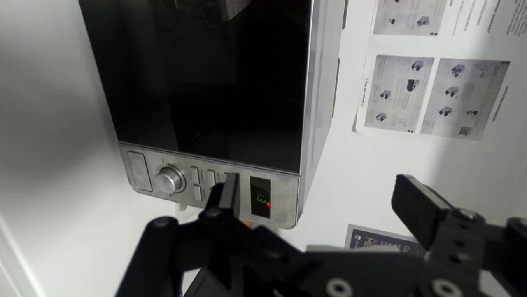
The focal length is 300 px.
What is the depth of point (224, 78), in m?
0.282
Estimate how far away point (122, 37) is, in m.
0.306
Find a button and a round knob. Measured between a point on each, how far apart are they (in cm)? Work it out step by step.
Button: pixel (194, 171), depth ~ 34.1 cm
Round knob: pixel (167, 180), depth ~ 35.3 cm
Gap across the image ~ 3.6 cm
Depth gap = 35.3 - 34.1 = 1.2 cm
Total distance = sqrt(gap across the image**2 + depth gap**2) = sqrt(3.6**2 + 1.2**2) = 3.8 cm
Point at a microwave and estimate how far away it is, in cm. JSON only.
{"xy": [218, 67], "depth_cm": 27.9}
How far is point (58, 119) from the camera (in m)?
0.326
